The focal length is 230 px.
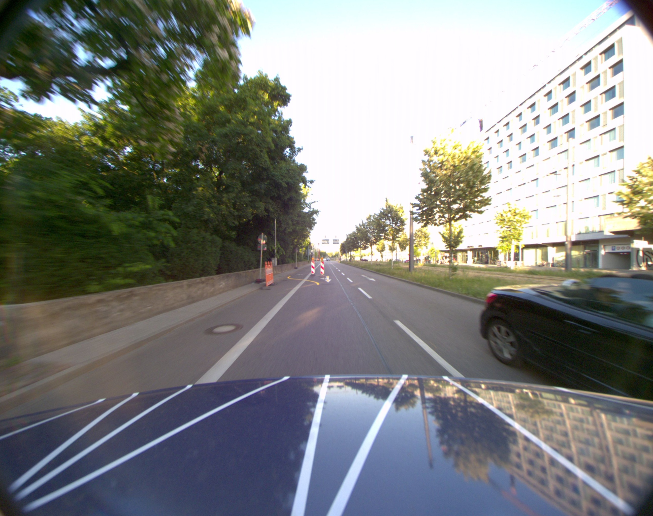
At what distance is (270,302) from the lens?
869cm

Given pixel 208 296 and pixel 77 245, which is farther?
pixel 208 296

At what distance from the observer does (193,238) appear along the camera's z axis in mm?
11140

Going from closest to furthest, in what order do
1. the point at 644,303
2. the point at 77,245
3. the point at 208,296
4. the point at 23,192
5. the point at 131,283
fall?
the point at 644,303, the point at 23,192, the point at 77,245, the point at 131,283, the point at 208,296

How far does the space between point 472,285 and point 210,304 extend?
1064 cm

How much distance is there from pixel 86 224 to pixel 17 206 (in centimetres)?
115

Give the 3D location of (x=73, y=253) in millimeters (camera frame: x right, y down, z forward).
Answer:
(-5394, -148, 4857)

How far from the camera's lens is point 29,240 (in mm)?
4346

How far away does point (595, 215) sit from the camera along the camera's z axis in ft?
106

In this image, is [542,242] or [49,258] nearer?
[49,258]

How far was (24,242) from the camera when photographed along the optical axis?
14.6 feet

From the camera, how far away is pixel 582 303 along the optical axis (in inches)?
104

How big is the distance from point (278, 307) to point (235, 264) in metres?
7.77

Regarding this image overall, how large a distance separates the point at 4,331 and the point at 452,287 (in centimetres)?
1249

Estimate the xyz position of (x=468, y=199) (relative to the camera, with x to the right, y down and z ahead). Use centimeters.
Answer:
(613, -263, 997)

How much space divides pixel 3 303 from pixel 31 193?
2.07 m

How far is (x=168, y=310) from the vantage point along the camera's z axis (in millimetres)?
6293

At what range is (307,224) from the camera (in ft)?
105

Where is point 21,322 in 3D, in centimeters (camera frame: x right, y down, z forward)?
(-438, 88, 328)

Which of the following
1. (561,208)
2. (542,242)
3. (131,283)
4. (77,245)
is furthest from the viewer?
(542,242)

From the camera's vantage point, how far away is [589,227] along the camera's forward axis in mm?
32952

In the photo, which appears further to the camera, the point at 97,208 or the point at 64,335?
the point at 97,208

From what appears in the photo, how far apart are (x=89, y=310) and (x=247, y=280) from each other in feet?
27.7
